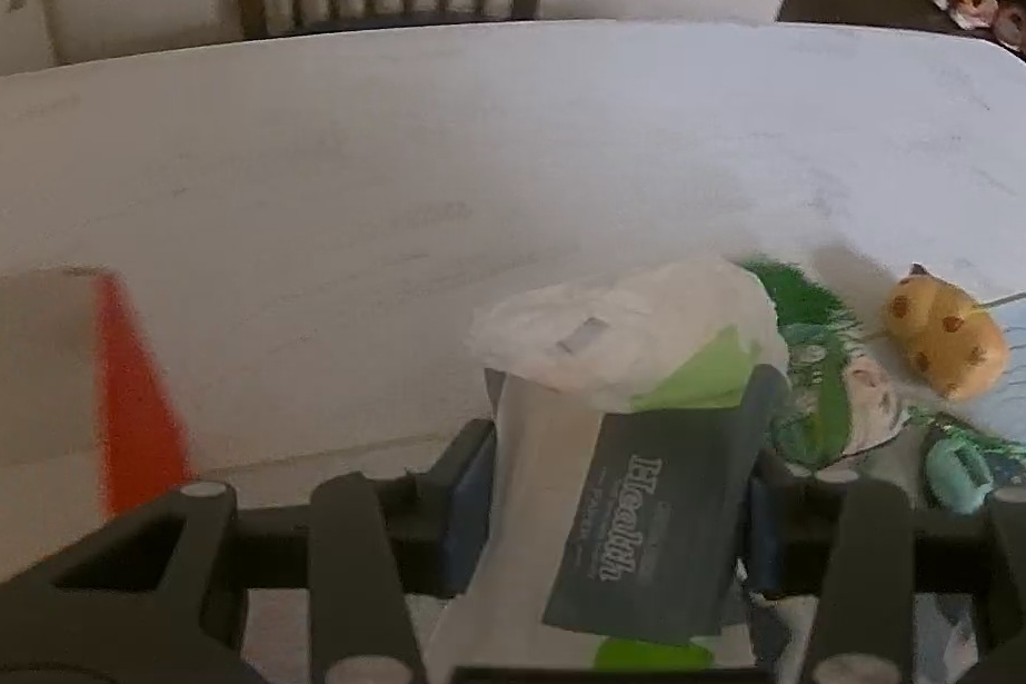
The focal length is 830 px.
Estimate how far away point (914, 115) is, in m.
0.588
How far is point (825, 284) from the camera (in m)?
0.449
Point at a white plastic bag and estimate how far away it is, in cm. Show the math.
Pixel: (679, 333)
Edges: (500, 370), (775, 321)
Size in the image = √((775 − 500)² + (370 − 321)²) = 279 px
Actual size ≈ 5.4 cm
Distance = focal length × actual size ÷ size in the image = 830 × 5.4 ÷ 279 = 16.1 cm
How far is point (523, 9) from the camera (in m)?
1.140
